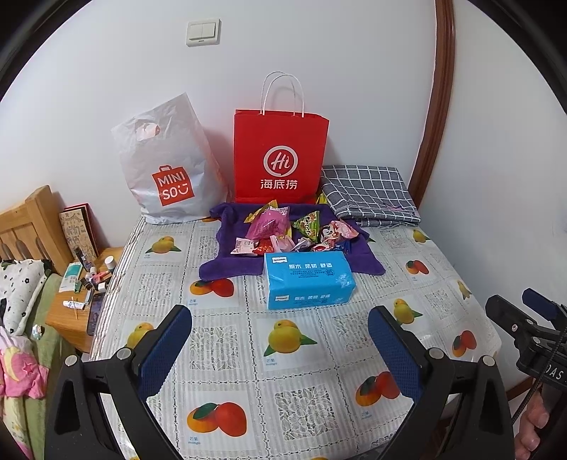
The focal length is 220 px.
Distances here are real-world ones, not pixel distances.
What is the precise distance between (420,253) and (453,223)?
260 mm

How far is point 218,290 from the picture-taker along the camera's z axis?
15.30 inches

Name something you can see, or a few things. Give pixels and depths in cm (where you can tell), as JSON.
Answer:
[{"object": "folded checked sheet", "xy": [369, 193], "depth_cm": 64.3}, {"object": "table", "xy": [227, 357], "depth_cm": 29.4}, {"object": "flower-print pillow", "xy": [21, 287]}, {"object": "small bedside stand", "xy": [74, 322]}, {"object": "wooden headboard", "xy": [34, 226]}]

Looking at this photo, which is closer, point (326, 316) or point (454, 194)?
point (326, 316)

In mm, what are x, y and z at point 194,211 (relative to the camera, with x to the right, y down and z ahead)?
(-221, -89, 527)

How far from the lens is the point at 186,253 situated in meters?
0.456

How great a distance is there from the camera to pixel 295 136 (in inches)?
18.52

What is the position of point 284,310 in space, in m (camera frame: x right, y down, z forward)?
(0.008, 0.114, 0.374)

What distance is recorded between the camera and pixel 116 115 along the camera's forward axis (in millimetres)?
415

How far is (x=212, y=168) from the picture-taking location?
48.7 centimetres

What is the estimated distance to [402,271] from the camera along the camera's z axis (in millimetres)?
470

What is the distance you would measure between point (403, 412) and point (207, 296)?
39.7 centimetres

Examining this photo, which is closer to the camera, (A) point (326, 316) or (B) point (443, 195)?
(A) point (326, 316)

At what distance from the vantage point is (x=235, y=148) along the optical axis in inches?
18.46

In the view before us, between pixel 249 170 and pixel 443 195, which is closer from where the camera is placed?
pixel 249 170

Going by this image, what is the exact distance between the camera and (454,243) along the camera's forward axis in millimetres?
607

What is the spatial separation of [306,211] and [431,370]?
55.9 cm

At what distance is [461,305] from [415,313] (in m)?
0.166
